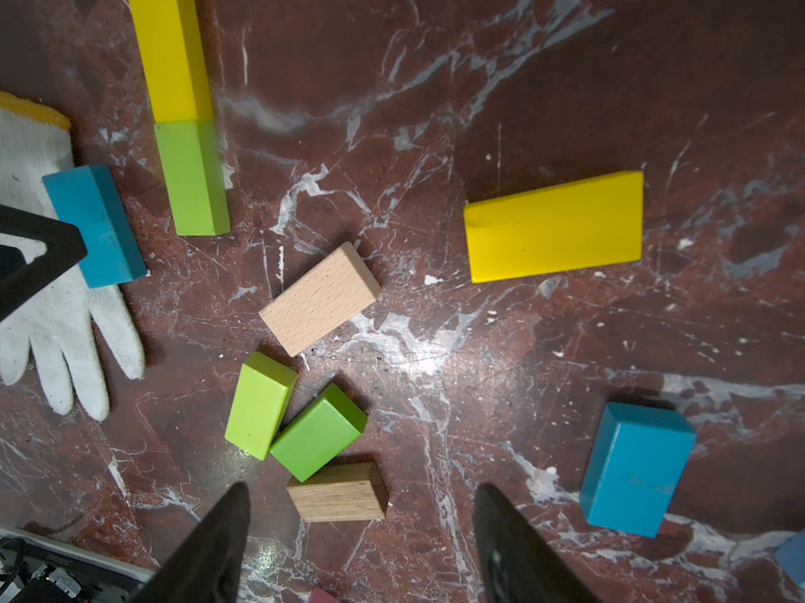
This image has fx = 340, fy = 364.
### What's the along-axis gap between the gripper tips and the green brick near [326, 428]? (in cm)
8.0

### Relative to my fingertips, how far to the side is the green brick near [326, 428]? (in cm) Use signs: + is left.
2.1

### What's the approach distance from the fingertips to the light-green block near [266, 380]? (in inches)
3.6

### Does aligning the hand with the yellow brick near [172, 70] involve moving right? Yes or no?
No.

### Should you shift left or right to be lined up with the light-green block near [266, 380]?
left

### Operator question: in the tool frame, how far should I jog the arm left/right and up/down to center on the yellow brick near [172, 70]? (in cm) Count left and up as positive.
8.5, 10.7

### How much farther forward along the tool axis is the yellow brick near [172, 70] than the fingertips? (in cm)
11.4

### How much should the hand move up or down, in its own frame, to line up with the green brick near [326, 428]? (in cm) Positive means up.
-5.8

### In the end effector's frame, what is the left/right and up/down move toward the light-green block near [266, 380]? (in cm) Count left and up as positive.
5.5, -3.5

